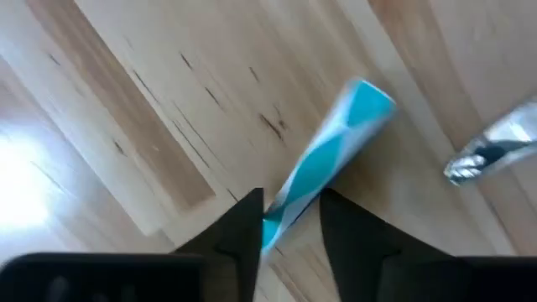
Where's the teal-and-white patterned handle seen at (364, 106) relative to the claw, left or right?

right

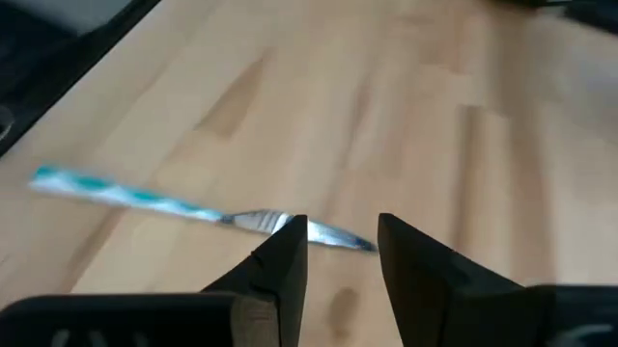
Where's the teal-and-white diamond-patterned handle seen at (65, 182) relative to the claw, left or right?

left

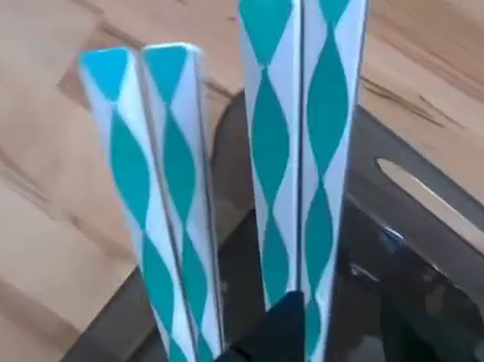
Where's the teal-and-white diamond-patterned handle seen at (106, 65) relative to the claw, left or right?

left

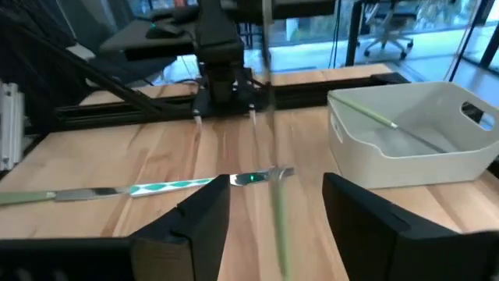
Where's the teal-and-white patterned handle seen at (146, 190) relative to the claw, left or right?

left

